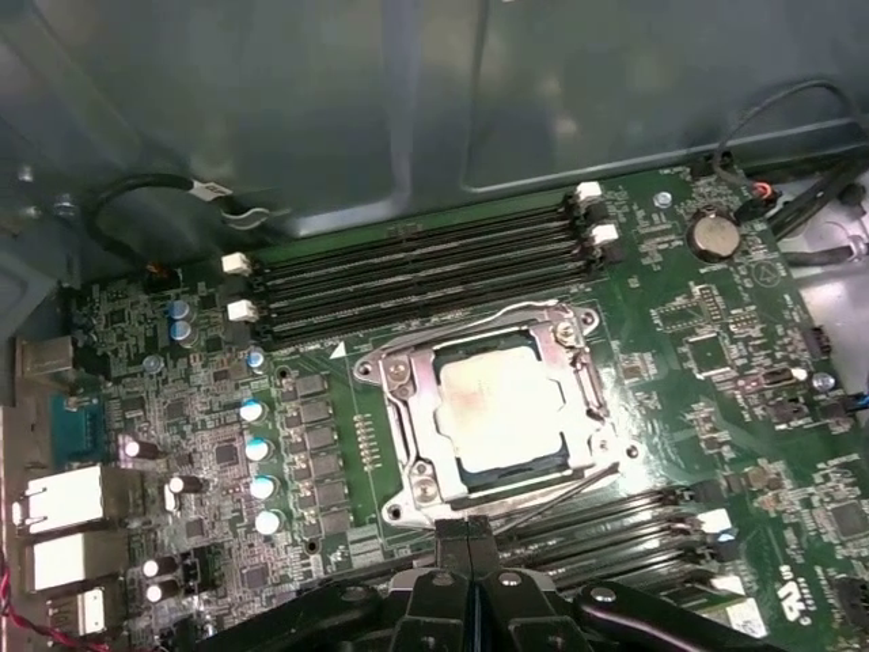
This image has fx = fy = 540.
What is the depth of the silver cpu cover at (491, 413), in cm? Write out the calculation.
Physical size: about 8.3 cm
Edges: (393, 433), (602, 391)
Size in pixels = sqrt((602 - 393)^2 + (433 - 391)^2) = 213 px
Depth = focal length * physical size / size in pixels = 540 * 8.3 / 213 = 21.0 cm
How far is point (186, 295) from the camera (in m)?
0.223
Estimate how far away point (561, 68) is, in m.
0.173
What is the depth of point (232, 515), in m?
0.198
